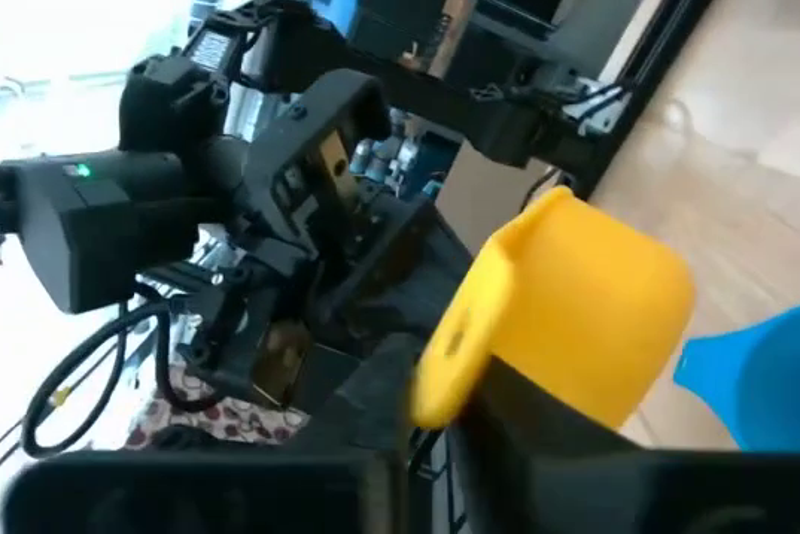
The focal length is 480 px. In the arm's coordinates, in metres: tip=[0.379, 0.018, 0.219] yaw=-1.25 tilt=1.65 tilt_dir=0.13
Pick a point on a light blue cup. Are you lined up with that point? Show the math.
Light blue cup: pixel (767, 370)
Where the gripper would land if it went straight down: right of the image
Offset right in the image: about 0.023 m, ignoring height (the point only appears left of the landing spot because of the viewpoint)
Offset up in the image: about 0.111 m
Image right, in the arm's axes = (cos(yaw), sin(yaw)) = (cos(-1.25), sin(-1.25)) = (0.315, -0.949)
Image up, in the arm's axes = (-sin(yaw), cos(yaw)) = (0.949, 0.315)
Move = offset right * image right + offset up * image up = 0.023 * (0.315, -0.949) + 0.111 * (0.949, 0.315) = (0.113, 0.013) m
Target = tip + move = (0.379, 0.018) + (0.113, 0.013) = (0.492, 0.031) m
Distance to move = sqrt(0.113^2 + 0.013^2) = 0.114 m
Lined up (within 0.02 m)? 0.114 >= 0.02, so no
